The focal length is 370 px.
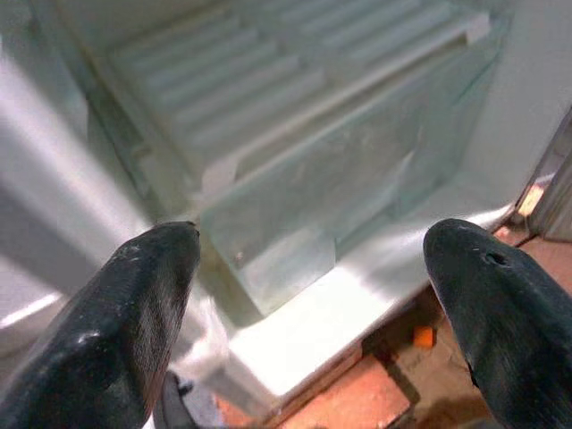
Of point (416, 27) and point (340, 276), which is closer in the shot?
point (416, 27)

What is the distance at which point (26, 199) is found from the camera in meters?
0.10

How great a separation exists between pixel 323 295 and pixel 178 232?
345 mm

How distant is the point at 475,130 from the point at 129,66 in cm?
37.6

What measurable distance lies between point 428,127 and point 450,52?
8.3 cm

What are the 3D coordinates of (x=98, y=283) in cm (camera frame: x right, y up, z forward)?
(-3.5, -1.3, 6.5)

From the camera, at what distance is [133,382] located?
62mm

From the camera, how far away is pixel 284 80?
26.3cm

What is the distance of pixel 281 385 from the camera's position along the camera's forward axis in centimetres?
36.8

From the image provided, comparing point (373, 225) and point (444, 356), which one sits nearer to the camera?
point (373, 225)

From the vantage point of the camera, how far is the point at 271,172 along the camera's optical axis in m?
0.26

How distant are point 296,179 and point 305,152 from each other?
0.03 meters

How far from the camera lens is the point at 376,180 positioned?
369 millimetres

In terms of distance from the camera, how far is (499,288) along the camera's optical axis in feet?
0.22

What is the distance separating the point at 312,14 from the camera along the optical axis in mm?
309

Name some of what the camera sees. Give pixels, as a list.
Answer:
- clear crisper drawer (304,191)

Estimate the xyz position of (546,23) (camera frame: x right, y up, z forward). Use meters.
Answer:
(0.226, 0.168, 0.317)

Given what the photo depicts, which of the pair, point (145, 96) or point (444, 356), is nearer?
point (145, 96)
